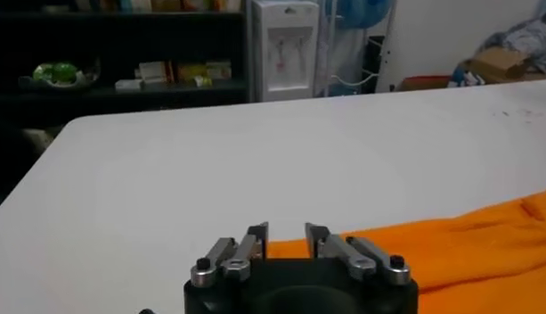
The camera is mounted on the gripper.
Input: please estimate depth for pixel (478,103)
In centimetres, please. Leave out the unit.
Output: 63.6
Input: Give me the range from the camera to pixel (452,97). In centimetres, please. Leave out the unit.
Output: 66.4
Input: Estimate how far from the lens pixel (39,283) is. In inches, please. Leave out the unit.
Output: 10.8
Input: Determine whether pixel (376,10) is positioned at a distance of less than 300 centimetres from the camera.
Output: yes
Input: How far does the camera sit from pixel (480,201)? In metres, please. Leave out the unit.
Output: 0.372
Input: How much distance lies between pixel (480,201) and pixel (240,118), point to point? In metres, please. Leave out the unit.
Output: 0.407
